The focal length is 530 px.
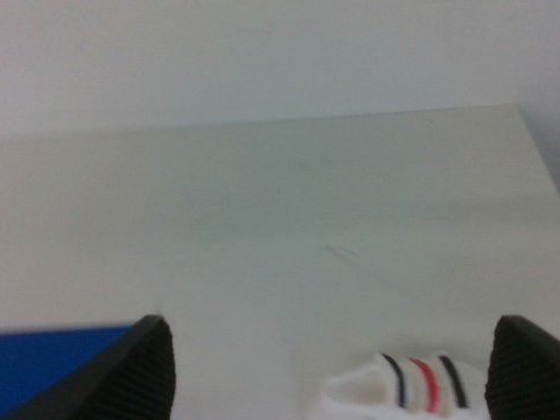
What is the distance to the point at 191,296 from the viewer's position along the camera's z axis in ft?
1.64

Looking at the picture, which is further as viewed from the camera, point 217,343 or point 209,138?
point 209,138

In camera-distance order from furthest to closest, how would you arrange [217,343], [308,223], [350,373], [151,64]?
[151,64], [308,223], [217,343], [350,373]

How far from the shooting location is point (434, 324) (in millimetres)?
437

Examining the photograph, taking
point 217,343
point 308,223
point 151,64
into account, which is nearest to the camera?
point 217,343

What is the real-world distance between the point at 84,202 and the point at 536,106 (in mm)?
549

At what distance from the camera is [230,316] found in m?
0.48

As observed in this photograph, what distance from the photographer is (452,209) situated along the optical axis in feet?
1.73

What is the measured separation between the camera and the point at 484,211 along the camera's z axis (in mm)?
517

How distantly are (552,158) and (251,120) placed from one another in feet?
1.33

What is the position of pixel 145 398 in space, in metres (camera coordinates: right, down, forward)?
(-0.025, 0.035, 0.100)

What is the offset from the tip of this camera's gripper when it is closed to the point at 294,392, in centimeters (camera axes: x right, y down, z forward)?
(-0.1, 11.2, 29.7)

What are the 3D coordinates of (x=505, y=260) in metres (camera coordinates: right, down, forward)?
(0.205, 0.046, 0.472)

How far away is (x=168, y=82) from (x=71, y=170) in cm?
15.7

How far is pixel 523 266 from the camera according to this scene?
0.46 metres

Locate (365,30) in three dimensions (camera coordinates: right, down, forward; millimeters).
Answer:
(96, -200, 587)

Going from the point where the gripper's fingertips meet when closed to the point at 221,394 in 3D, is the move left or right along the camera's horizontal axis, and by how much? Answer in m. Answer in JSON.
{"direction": "left", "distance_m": 0.059}

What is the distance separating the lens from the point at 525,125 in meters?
0.61

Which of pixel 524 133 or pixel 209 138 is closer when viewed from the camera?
pixel 524 133

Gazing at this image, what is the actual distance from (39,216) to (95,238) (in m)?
0.08

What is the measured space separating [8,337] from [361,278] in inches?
12.59

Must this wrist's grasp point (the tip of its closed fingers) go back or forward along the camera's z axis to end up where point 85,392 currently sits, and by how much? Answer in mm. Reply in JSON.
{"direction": "back", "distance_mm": 35}

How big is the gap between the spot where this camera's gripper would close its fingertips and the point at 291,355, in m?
0.33

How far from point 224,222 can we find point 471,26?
34.7 cm

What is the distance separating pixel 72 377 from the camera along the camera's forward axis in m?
0.09

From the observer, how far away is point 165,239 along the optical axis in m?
0.56

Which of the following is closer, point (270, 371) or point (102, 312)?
point (270, 371)
